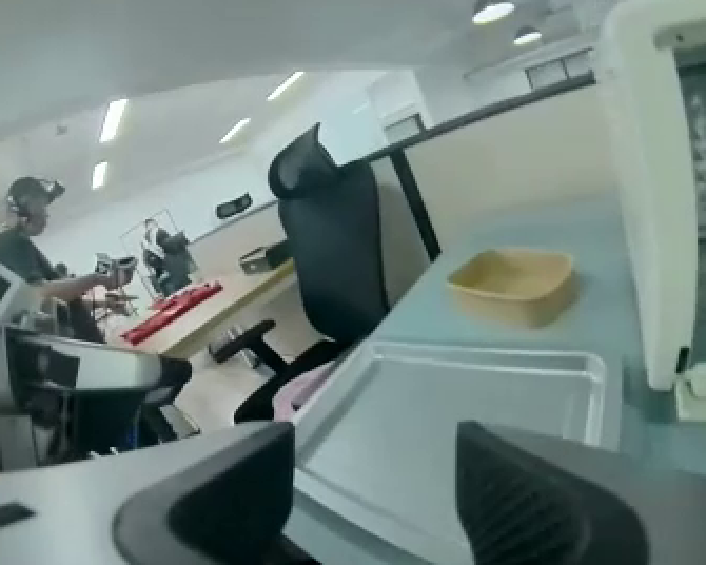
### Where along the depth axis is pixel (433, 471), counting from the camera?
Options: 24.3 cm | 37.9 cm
24.3 cm

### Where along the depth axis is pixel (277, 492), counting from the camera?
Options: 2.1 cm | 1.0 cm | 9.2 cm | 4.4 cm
9.2 cm

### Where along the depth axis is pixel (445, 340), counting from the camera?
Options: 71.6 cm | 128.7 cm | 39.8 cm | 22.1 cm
39.8 cm

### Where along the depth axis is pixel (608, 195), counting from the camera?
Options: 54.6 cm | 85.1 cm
54.6 cm

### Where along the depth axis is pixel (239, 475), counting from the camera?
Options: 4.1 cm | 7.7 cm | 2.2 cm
7.7 cm

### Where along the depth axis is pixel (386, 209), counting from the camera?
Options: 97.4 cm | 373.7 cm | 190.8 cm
97.4 cm

